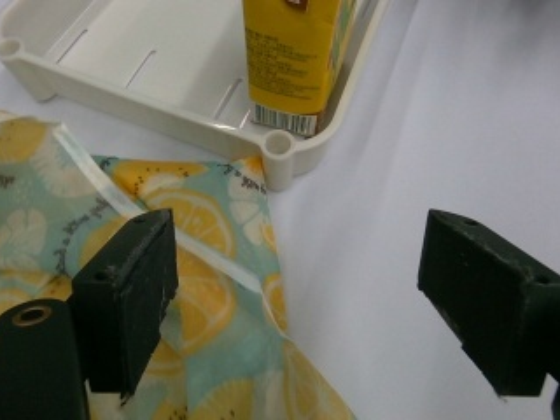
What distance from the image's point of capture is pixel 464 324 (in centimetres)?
8.4

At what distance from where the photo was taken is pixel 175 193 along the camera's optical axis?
6.80 inches

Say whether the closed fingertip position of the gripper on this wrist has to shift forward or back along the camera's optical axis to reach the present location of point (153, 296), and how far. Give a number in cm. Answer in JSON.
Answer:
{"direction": "back", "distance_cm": 3.4}

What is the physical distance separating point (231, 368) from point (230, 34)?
0.716ft

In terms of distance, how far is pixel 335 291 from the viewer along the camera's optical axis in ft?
0.631

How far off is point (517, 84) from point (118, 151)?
0.252 metres

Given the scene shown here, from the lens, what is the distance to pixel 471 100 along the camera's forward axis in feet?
0.787

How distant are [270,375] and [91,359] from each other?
2.95 inches

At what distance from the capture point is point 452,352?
0.182 m

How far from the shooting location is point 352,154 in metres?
0.223

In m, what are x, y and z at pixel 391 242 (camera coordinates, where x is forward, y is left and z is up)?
(0.203, -0.058, -0.017)

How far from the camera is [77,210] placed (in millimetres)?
153

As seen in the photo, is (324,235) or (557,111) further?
(557,111)

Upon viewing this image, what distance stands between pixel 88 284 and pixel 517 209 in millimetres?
220

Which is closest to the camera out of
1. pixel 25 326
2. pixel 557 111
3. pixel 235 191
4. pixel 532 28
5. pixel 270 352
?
pixel 25 326

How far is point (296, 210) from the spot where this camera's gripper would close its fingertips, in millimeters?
96

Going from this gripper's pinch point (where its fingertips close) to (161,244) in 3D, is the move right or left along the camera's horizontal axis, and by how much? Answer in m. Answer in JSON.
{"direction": "left", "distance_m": 0.033}

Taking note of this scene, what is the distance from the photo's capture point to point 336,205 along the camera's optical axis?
21.1 centimetres

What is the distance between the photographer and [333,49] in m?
0.172

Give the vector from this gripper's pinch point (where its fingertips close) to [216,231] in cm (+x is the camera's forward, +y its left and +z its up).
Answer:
(5.5, 3.4, -0.2)

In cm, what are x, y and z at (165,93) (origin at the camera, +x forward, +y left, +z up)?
(23.7, 7.3, 7.4)

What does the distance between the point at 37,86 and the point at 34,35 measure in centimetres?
3.9

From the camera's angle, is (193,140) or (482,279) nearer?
(482,279)

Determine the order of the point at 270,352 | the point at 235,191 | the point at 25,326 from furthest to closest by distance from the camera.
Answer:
the point at 235,191, the point at 270,352, the point at 25,326

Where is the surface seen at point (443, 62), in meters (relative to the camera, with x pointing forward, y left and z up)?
(0.252, -0.107, 0.097)

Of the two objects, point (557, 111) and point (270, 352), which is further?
point (557, 111)

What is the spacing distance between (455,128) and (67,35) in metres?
0.262
